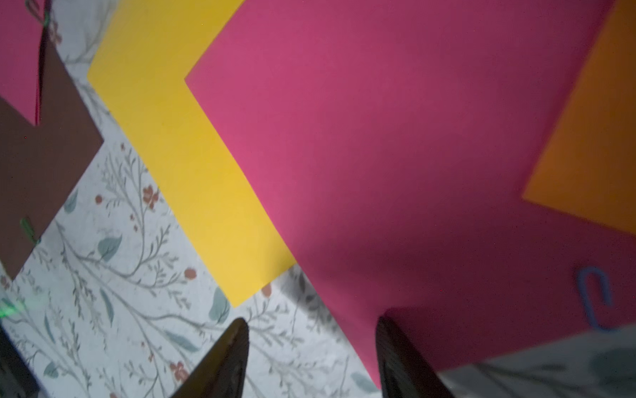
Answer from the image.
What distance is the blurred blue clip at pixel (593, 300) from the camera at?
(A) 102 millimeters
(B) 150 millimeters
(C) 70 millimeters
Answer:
C
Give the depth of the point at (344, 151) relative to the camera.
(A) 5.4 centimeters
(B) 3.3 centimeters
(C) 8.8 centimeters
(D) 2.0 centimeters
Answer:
C
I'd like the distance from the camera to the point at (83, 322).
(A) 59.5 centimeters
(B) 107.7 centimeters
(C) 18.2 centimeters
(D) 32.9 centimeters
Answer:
C
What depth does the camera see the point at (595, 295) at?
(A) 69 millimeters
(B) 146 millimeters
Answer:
A
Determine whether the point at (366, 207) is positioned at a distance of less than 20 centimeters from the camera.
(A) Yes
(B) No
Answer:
A
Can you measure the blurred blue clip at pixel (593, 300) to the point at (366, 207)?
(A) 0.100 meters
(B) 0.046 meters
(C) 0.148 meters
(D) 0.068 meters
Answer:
D
